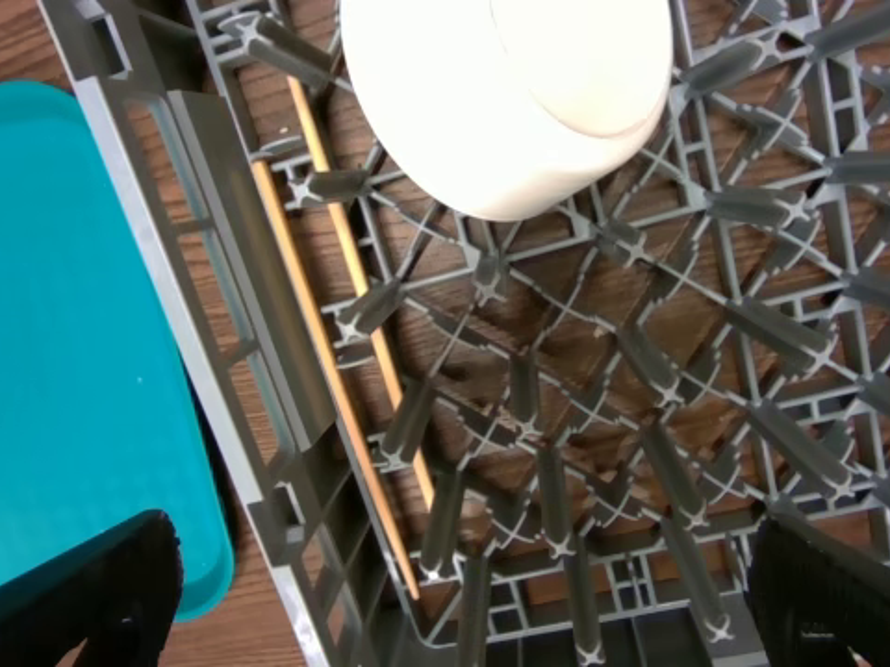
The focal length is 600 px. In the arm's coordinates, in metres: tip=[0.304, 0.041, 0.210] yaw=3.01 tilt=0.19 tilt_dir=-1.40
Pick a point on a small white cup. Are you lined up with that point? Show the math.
Small white cup: at (512, 86)
Where the gripper would land: (491, 297)
Offset right in the picture ≈ 0.007 m
Offset up in the picture ≈ 0.083 m
Picture right, in the arm's axes = (cos(yaw), sin(yaw)) = (cos(3.01), sin(3.01)) = (-0.991, 0.131)
Picture up, in the arm's axes = (-sin(yaw), cos(yaw)) = (-0.131, -0.991)
Move = offset right × picture right + offset up × picture up = 0.007 × (-0.991, 0.131) + 0.083 × (-0.131, -0.991) = (-0.018, -0.081) m
New position = tip + move = (0.304, 0.041) + (-0.018, -0.081) = (0.286, -0.040) m
Length of the move = √((-0.018)² + (-0.081)²) = 0.083 m
Lined up (within 0.02 m)? 0.083 ≥ 0.02, so no
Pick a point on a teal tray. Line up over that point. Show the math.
Teal tray: at (38, 428)
Where the gripper would land: (491, 297)
Offset right in the picture ≈ -0.262 m
Offset up in the picture ≈ -0.084 m
Picture right, in the arm's axes = (cos(yaw), sin(yaw)) = (cos(3.01), sin(3.01)) = (-0.991, 0.131)
Picture up, in the arm's axes = (-sin(yaw), cos(yaw)) = (-0.131, -0.991)
Move = offset right × picture right + offset up × picture up = -0.262 × (-0.991, 0.131) + (-0.084) × (-0.131, -0.991) = (0.271, 0.049) m
New position = tip + move = (0.304, 0.041) + (0.271, 0.049) = (0.575, 0.090) m
Length of the move = √(0.271² + 0.049²) = 0.275 m
Lined up before the move (within 0.02 m)? 0.275 ≥ 0.02, so no
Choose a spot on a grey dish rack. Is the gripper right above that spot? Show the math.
Grey dish rack: at (145, 52)
Where the gripper would land: (491, 297)
Offset right in the picture ≈ -0.131 m
Offset up in the picture ≈ 0.104 m
Picture right, in the arm's axes = (cos(yaw), sin(yaw)) = (cos(3.01), sin(3.01)) = (-0.991, 0.131)
Picture up, in the arm's axes = (-sin(yaw), cos(yaw)) = (-0.131, -0.991)
Move = offset right × picture right + offset up × picture up = -0.131 × (-0.991, 0.131) + 0.104 × (-0.131, -0.991) = (0.116, -0.120) m
New position = tip + move = (0.304, 0.041) + (0.116, -0.120) = (0.420, -0.079) m
Length of the move = √(0.116² + (-0.120)²) = 0.167 m
Lined up (within 0.02 m)? 0.167 ≥ 0.02, so no
